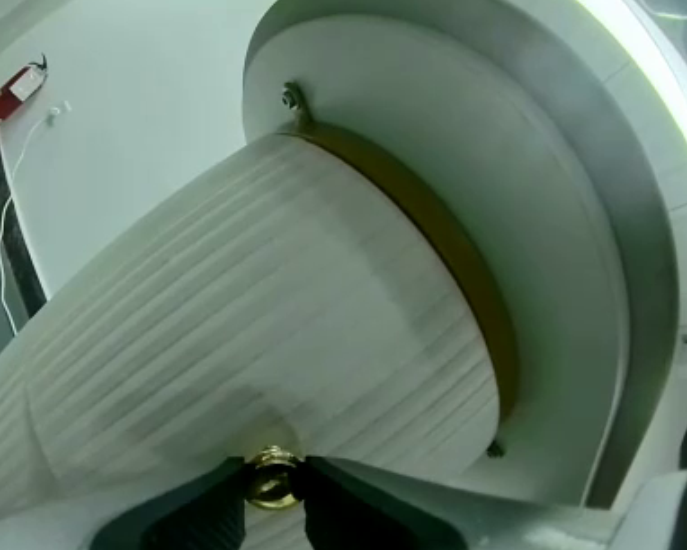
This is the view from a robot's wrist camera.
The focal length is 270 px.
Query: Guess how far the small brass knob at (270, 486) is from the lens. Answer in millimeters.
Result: 85
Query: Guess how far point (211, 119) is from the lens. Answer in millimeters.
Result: 791
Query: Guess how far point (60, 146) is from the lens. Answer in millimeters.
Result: 625
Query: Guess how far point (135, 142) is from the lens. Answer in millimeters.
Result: 701
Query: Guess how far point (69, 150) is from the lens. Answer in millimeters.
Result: 632
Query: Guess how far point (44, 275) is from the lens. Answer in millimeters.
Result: 528
